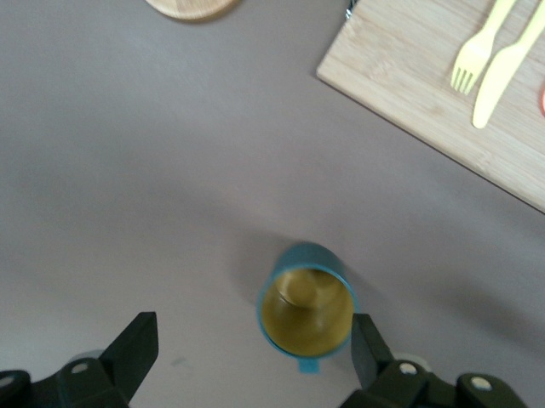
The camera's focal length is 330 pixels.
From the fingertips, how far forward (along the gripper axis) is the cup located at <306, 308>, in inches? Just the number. 7.7
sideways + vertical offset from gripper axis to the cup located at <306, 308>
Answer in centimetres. right by 4.5, then down by 6.7
